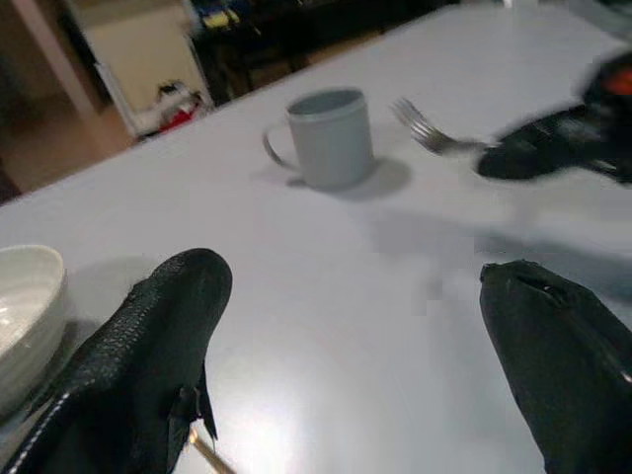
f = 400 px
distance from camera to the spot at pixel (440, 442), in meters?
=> approximately 0.192 m
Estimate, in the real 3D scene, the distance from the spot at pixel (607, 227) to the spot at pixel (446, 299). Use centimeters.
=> approximately 12.8 cm
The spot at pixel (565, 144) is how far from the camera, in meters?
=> approximately 0.204 m
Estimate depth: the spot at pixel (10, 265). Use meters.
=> approximately 0.295 m
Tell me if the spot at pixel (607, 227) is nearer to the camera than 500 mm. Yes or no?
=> yes
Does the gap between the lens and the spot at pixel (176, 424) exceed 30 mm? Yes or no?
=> yes
